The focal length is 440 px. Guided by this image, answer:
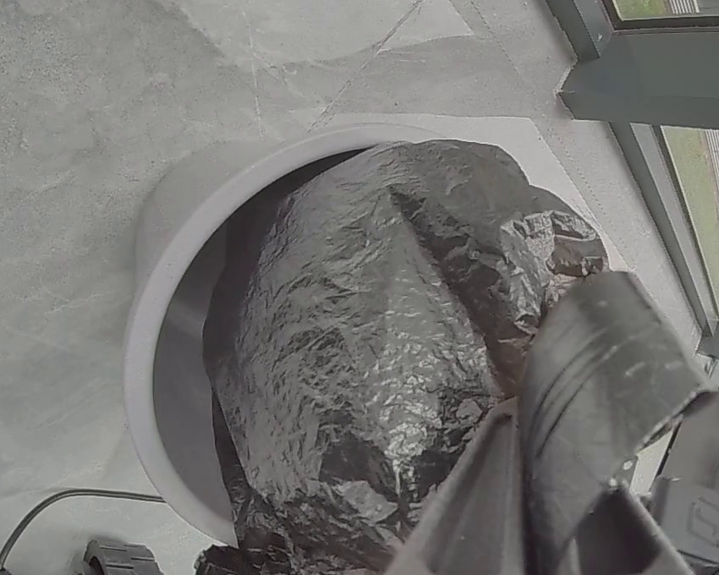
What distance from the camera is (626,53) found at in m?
0.495

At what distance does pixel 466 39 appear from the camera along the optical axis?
1.508ft

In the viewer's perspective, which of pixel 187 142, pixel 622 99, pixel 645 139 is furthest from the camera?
pixel 645 139

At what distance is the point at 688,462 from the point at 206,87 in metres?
2.110

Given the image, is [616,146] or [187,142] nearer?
[187,142]

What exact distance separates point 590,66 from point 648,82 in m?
0.115

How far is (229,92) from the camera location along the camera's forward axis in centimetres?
36.8

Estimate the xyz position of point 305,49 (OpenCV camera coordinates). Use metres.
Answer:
(-0.062, -0.214, 0.383)

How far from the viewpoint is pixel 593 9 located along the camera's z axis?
489mm

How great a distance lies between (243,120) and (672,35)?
1.910ft

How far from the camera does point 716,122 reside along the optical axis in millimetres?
403

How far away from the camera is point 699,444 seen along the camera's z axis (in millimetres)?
1508

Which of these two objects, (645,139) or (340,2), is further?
(645,139)

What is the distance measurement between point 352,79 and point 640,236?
791 mm

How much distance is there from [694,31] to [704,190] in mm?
547

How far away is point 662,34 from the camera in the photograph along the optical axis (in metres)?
0.456

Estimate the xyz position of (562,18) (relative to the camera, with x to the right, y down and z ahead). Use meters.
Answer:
(0.273, -0.390, 0.507)

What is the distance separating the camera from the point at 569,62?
1.839 ft

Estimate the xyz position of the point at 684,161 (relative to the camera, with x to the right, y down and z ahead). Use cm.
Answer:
(69.8, -25.6, 74.7)

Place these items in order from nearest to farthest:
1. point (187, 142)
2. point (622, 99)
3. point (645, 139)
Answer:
point (187, 142), point (622, 99), point (645, 139)

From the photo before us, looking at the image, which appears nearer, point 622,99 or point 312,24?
point 312,24

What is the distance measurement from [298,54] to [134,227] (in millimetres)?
206

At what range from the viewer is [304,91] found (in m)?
0.398
